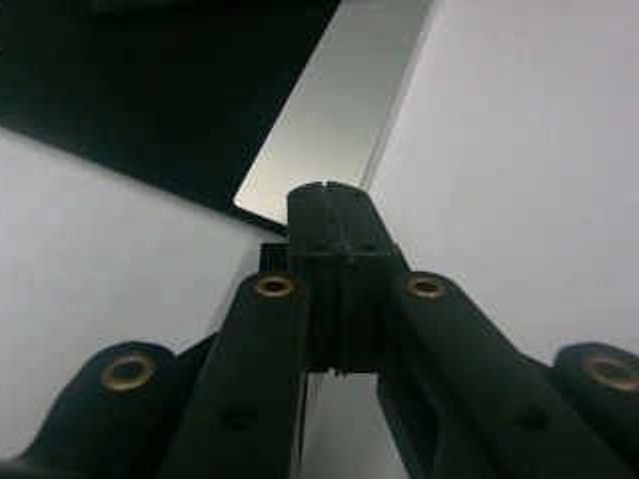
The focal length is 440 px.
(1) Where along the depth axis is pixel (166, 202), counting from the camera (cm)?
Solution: 11 cm.
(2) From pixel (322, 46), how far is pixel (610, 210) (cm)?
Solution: 10 cm.
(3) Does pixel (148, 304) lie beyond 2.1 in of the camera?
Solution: Yes.
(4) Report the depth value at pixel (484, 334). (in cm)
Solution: 6 cm.
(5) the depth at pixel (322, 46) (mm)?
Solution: 148 mm.
